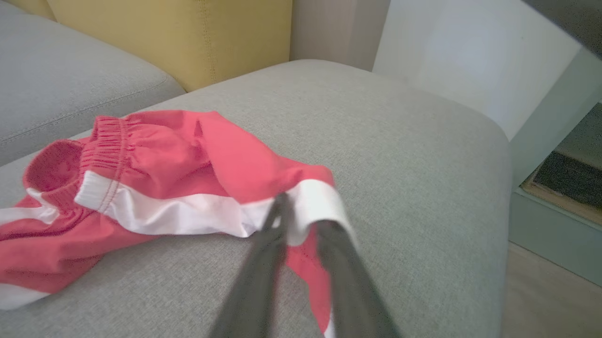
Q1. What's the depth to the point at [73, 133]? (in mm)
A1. approx. 387 millimeters

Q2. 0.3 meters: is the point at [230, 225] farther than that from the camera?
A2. no

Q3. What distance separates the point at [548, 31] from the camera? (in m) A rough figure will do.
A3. approx. 0.54 meters

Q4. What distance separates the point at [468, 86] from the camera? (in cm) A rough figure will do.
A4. approx. 71 centimeters

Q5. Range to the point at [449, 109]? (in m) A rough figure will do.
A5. approx. 0.43 meters

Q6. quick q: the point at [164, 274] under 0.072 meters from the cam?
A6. no

